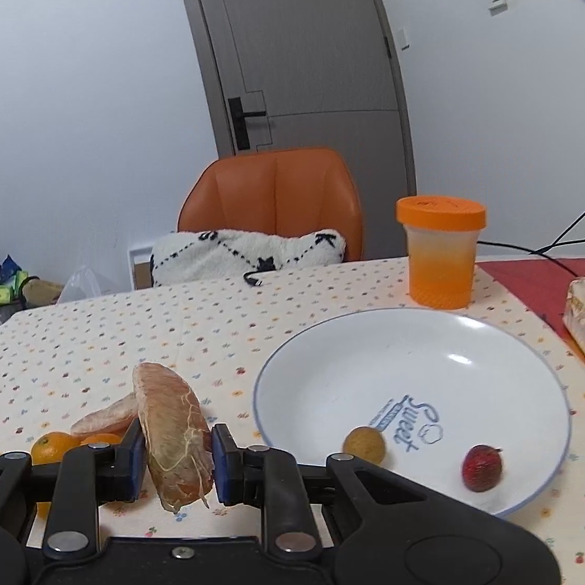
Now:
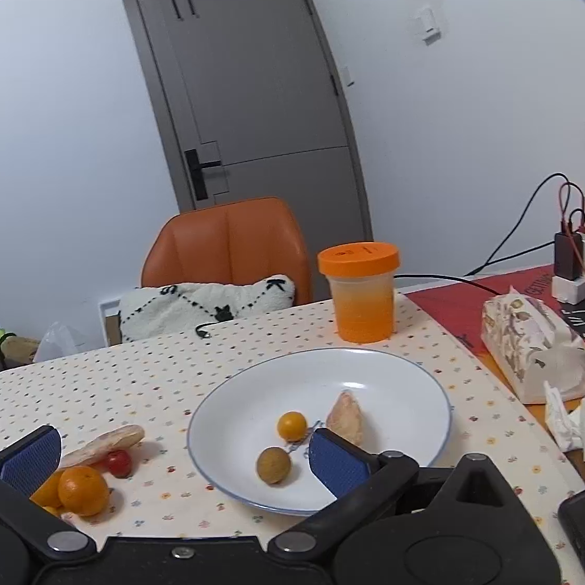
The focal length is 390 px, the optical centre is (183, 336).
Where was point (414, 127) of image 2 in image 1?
[471, 97]
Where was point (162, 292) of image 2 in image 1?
[200, 238]
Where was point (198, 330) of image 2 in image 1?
[247, 277]
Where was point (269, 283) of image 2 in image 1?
[319, 237]
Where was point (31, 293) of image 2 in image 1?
[57, 236]
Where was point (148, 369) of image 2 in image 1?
[189, 316]
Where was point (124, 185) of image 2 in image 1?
[162, 129]
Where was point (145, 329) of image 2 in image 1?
[180, 276]
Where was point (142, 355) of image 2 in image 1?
[182, 300]
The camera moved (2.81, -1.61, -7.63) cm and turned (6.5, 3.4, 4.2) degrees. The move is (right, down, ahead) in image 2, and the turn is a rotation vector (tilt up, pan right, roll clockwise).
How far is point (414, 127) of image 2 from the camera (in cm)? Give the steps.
In image 1: (471, 97)
Lens distortion: too large to triangulate
Depth by eye ≈ 98.6 cm
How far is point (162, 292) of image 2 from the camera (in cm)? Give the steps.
In image 1: (200, 238)
Lens distortion: small
Corrected for the turn = (200, 238) rotated by (-6.5, -3.4, -4.2) degrees = (171, 284)
Disparity in x = 171 - 162 = 9 px, too small to triangulate
Depth by eye ≈ 97.3 cm
